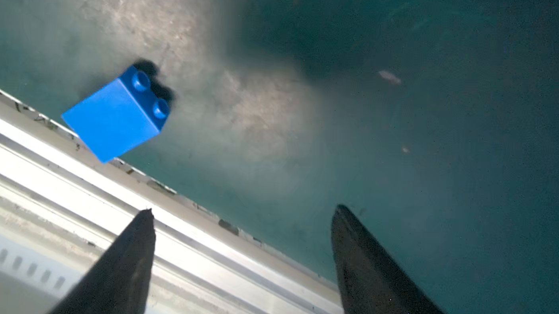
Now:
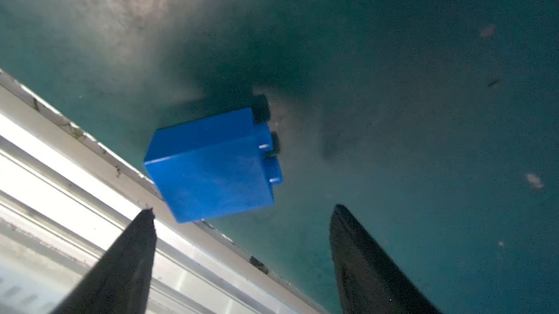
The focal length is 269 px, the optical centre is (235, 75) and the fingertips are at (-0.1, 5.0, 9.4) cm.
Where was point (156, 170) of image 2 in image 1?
[72, 117]
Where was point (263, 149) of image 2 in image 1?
[142, 91]
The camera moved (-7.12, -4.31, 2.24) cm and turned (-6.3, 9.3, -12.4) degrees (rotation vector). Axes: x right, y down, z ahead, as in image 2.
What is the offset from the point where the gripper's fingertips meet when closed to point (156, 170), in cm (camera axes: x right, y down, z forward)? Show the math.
Match in image 1: (72, 117)
Lens distortion: small
Corrected for the turn = (72, 117) rotated by (6.3, -9.3, 12.4) degrees = (3, 45)
Disparity in x = 3 - 156 = -153 px
Pixels from centre = 3 - 235 = -232 px
Depth = (focal length · move right - pixels from centre · move ahead) / disparity = (269 · (-7.12) - (-232) · 2.24) / (-153) = (-1915.28 - (-519.68)) / (-153) = -1395.6 / (-153) = 9.1 cm
Right of the camera ≈ -2.7 cm
Down from the camera ≈ 3.0 cm
From the fingertips = (right, down, depth) - fingertips = (-2.7, 3.0, 9.1) - (-0.1, 5.0, 9.4) = (-2.6, -2.0, -0.3) cm
Between the fingers? no
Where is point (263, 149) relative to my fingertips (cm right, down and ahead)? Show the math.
Match in image 1: (142, 91)
Lens distortion: small
Corrected for the turn = (142, 91) rotated by (6.3, -9.3, 12.4) degrees = (91, 35)
Disparity in x = 91 - 263 = -172 px
Pixels from centre = 91 - 235 = -144 px
Depth = (focal length · move right - pixels from centre · move ahead) / disparity = (269 · (-7.12) - (-144) · 2.24) / (-172) = (-1915.28 - (-322.56)) / (-172) = -1592.72 / (-172) = 9.3 cm
Right of the camera ≈ 1.0 cm
Down from the camera ≈ 2.4 cm
From the fingertips = (right, down, depth) - fingertips = (1.0, 2.4, 9.3) - (-0.1, 5.0, 9.4) = (1.1, -2.6, -0.1) cm
Between the fingers? no
